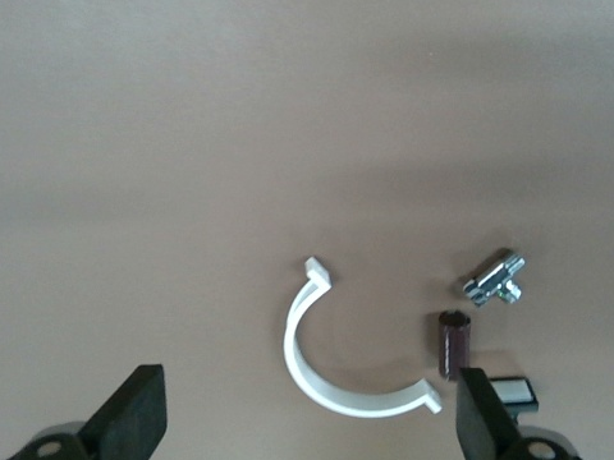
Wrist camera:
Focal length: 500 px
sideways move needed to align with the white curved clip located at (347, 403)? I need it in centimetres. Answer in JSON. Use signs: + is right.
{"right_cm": 1.5}

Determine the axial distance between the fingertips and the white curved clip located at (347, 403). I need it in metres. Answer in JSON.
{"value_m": 0.311}

